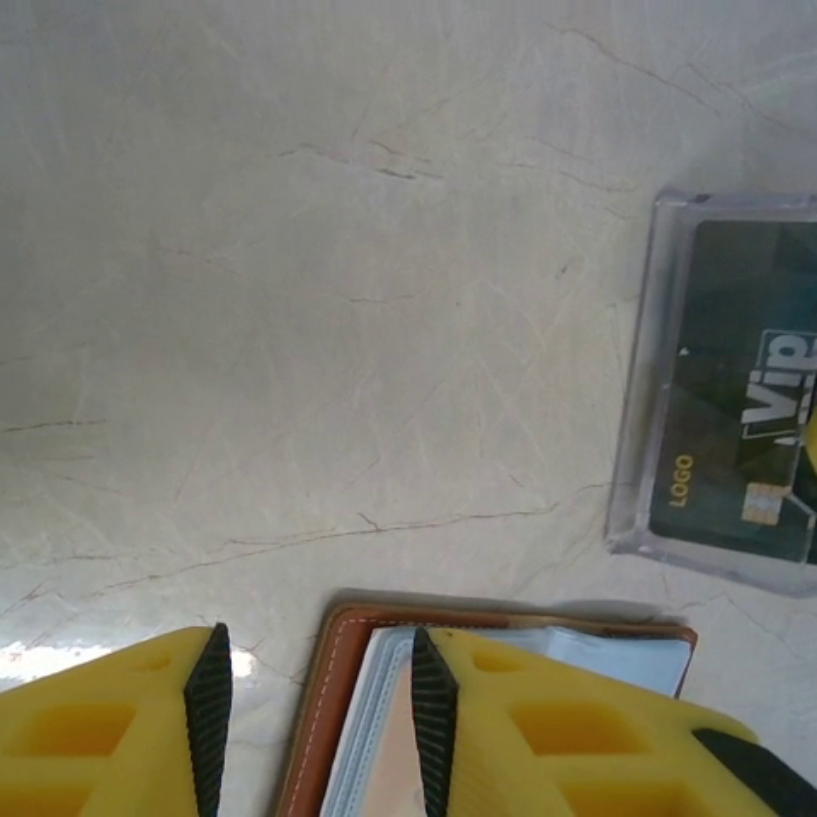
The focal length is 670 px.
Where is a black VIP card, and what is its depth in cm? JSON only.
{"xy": [775, 331], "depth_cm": 17.3}
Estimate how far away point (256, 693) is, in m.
0.151
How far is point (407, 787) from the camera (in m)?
0.166
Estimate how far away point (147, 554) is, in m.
0.131
